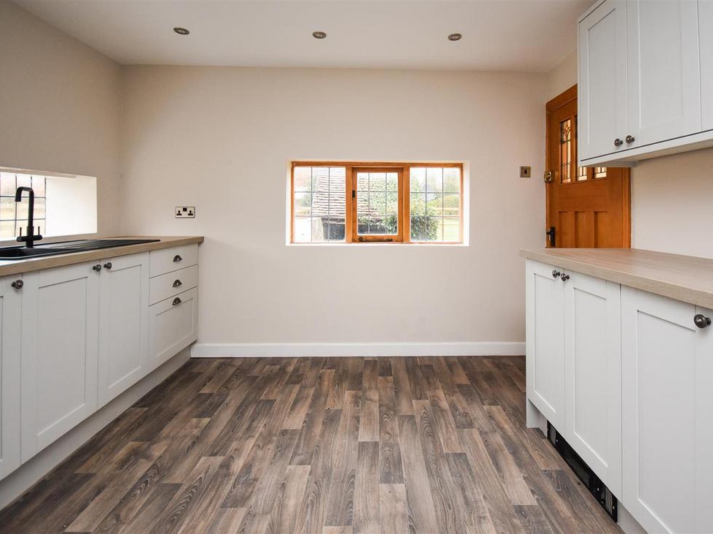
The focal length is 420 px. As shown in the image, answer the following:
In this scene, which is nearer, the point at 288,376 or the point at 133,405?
the point at 133,405

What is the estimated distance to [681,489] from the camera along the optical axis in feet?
3.65

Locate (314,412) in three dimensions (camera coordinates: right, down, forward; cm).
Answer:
(-24, 85, 244)

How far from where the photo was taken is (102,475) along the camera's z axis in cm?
182

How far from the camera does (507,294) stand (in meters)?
3.50

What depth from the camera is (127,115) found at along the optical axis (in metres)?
3.41

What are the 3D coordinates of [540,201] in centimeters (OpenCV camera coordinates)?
(153, -54, 346)

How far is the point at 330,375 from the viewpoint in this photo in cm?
306

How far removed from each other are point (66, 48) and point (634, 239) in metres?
3.74

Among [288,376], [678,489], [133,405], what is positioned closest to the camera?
[678,489]

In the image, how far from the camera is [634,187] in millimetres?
2371

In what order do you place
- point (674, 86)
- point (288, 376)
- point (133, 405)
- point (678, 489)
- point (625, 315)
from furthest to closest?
point (288, 376) > point (133, 405) > point (674, 86) > point (625, 315) > point (678, 489)

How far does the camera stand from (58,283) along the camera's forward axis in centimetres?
186

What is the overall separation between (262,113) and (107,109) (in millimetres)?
1157

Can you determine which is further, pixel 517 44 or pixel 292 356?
pixel 292 356

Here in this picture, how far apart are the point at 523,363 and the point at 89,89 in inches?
150

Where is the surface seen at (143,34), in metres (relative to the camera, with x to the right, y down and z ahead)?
(-1.43, -1.56, 2.84)

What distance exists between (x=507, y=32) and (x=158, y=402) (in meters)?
3.23

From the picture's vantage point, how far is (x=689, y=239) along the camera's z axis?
194 centimetres

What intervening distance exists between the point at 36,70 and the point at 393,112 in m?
2.38

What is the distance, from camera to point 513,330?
138 inches

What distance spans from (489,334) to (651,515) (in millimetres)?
2275

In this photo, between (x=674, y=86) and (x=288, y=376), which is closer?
(x=674, y=86)
